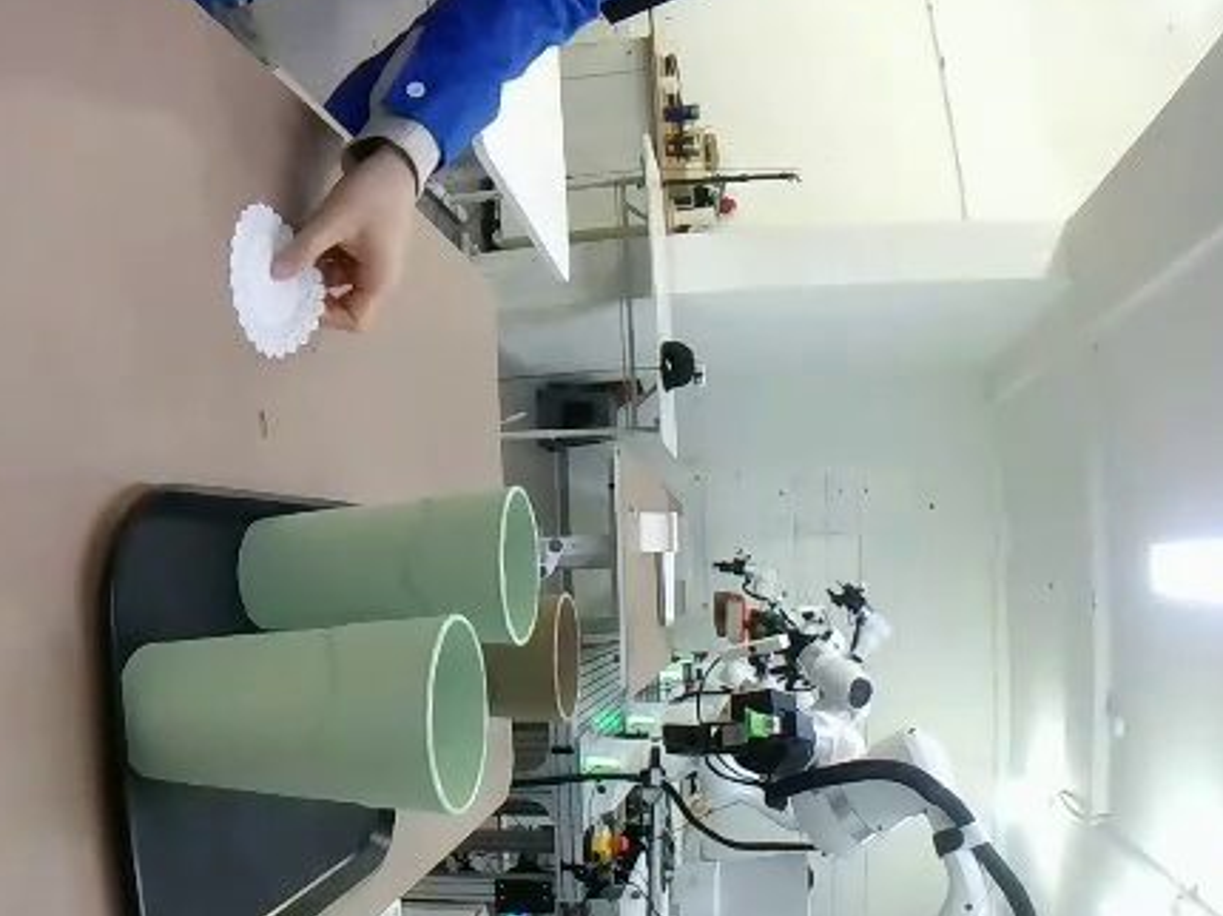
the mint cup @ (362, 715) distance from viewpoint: 0.407 m
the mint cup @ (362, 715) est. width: 0.072 m
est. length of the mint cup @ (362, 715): 0.171 m
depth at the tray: 0.536 m
